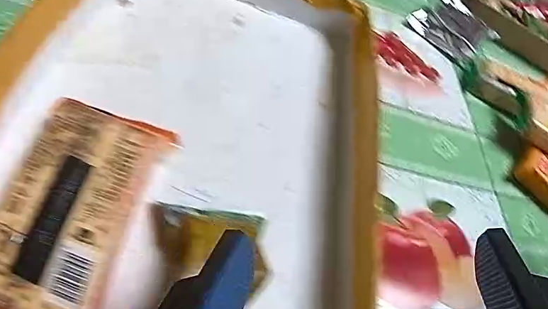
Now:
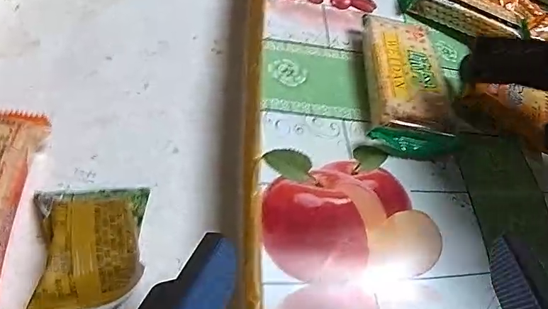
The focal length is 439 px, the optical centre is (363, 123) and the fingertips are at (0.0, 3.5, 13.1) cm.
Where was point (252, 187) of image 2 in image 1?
[373, 231]
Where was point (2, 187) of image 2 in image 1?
[129, 191]
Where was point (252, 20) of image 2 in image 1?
[359, 82]
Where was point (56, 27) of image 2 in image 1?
[175, 47]
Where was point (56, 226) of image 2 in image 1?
[192, 238]
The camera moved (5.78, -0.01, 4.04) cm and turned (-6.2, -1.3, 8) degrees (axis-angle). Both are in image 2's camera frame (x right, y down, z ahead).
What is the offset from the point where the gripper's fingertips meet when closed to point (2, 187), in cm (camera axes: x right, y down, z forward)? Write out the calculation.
In image 1: (129, 191)
Lens distortion: too large to triangulate
Depth by eye ≈ 12.9 cm
Right of the camera ≈ -14.4 cm
Down from the camera ≈ 2.5 cm
Offset = (right, down, depth) - fingertips = (-14.4, 2.5, 12.9) - (0.0, 3.5, 13.1) = (-14.4, -1.0, -0.2) cm
Would closing now pinch that exact spot? no
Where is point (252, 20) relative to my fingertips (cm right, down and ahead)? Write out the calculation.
In image 1: (359, 82)
Lens distortion: small
Without the rotation = (359, 82) rotated by (6.2, 1.3, -8) degrees = (360, 34)
Shift in x = 360 - 252 = 108 px
Pixels from centre = 360 - 363 = -3 px
Depth = (focal length * move right - pixels from centre * move ahead) / shift = (439 * 5.78 - (-3) * 4.04) / 108 = (2537.42 - (-12.12)) / 108 = 2549.54 / 108 = 23.6 cm
Right of the camera ≈ -6.2 cm
Down from the camera ≈ -5.8 cm
Offset = (right, down, depth) - fingertips = (-6.2, -5.8, 23.6) - (0.0, 3.5, 13.1) = (-6.2, -9.3, 10.5) cm
Would closing now pinch that exact spot? no
